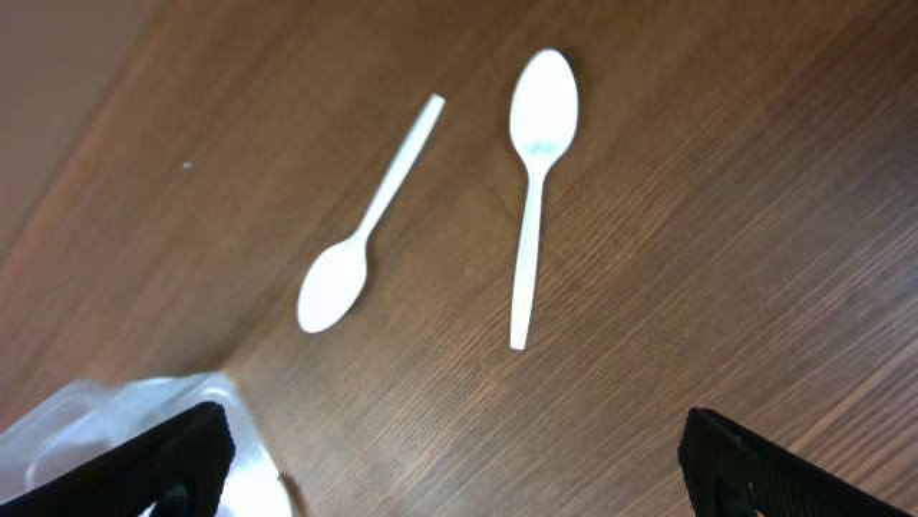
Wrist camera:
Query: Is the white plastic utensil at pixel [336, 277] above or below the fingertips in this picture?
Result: The white plastic utensil at pixel [336, 277] appears above the fingertips in the picture.
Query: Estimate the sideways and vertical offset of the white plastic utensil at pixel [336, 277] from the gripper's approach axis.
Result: Move 7.8 cm left and 6.6 cm down.
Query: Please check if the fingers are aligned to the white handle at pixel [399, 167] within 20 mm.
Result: nope
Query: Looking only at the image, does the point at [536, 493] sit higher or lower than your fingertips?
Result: In the image, the point at [536, 493] appears lower than the fingertips.
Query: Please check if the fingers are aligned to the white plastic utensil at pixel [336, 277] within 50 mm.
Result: nope
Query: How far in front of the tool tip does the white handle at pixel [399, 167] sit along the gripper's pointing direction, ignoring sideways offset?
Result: That'd be 22.3 cm.
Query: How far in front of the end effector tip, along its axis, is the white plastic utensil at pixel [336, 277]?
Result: Roughly 19.5 cm ahead of the tips.
